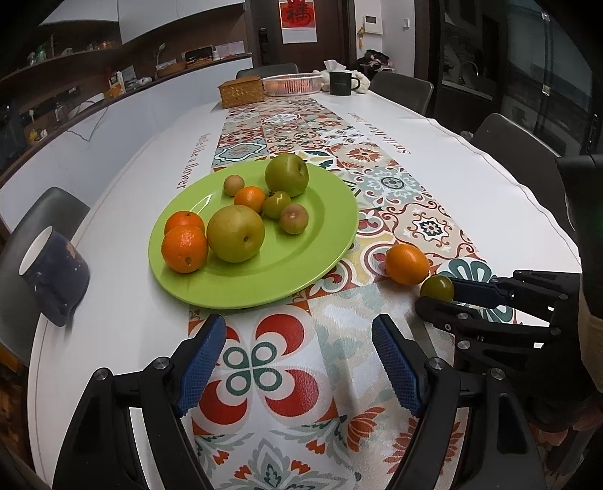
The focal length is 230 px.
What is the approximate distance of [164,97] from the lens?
132.4 cm

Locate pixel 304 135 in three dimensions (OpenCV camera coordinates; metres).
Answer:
(0.011, -0.240, 0.416)

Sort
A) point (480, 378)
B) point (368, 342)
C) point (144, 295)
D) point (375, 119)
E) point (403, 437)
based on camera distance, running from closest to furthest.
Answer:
1. point (480, 378)
2. point (403, 437)
3. point (368, 342)
4. point (144, 295)
5. point (375, 119)

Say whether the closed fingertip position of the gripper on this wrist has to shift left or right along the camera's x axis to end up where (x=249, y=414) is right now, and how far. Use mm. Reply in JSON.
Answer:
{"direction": "left", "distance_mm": 32}

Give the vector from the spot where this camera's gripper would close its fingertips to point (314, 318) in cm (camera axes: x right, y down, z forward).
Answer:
(1.2, 1.2, 4.0)

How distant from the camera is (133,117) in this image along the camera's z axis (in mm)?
1093

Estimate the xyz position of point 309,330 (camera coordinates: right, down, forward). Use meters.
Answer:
(0.008, 0.055, 0.164)

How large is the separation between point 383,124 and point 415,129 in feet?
0.270

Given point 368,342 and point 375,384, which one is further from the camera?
point 368,342

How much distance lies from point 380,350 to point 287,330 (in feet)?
0.267

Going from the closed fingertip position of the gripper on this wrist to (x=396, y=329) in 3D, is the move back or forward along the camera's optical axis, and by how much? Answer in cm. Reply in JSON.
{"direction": "back", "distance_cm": 3.5}

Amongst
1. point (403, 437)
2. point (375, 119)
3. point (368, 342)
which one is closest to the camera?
point (403, 437)

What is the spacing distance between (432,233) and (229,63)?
1.946 m

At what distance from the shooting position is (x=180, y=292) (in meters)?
0.169

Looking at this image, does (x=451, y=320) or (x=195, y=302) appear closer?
(x=451, y=320)

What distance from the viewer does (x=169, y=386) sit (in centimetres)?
6.5

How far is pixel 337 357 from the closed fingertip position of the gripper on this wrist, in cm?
4.9

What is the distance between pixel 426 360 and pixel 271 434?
0.109 meters

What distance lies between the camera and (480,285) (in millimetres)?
131

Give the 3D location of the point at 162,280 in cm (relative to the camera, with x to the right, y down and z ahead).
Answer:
(-11.9, 2.1, 17.7)

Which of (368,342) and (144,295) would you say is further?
(144,295)

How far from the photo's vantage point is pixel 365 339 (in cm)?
15.6

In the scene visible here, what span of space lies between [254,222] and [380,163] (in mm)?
243

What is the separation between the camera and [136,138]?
3.799 feet

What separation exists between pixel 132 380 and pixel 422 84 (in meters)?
0.949

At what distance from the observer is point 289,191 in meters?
0.243

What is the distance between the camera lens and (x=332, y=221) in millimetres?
217
